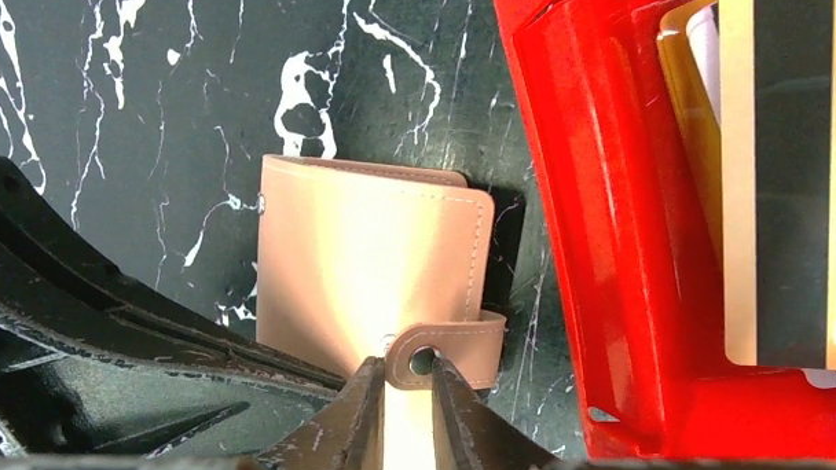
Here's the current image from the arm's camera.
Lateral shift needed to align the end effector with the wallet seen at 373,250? Left by 1.1 cm
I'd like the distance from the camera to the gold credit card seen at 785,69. 10.5 cm
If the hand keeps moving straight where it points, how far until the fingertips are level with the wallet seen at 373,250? 3.5 cm
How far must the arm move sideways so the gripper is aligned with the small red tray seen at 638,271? Right by 4.6 cm
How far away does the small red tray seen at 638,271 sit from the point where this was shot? 10.8 cm
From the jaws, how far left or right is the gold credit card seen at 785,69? Right by 7.5 cm
